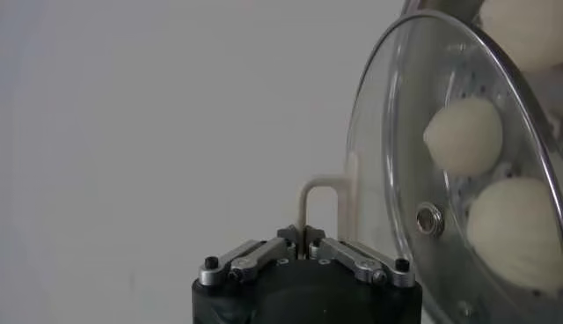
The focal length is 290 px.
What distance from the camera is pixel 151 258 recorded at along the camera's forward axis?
1.735 ft

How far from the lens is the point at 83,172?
53.0cm

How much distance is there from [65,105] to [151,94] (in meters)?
0.165

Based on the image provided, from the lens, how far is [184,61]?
517 millimetres

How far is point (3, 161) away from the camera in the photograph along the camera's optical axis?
537 mm

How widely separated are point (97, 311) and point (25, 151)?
0.327 m

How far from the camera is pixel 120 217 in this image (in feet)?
1.735

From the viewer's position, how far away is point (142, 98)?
52.1 centimetres

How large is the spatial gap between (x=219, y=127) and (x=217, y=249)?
0.221 m

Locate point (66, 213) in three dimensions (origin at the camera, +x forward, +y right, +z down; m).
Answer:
(0.535, -0.405, 0.094)

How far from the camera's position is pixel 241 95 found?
1.695 feet

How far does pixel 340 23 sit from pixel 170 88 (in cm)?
32.8

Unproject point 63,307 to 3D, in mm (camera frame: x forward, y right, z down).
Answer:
(541, -414, 272)

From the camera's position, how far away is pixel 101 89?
52.3 centimetres

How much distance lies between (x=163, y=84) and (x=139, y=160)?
0.471ft

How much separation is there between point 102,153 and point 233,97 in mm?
263

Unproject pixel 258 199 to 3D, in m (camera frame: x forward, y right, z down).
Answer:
(0.520, -0.045, 0.065)

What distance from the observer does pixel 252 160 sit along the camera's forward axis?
1.701ft
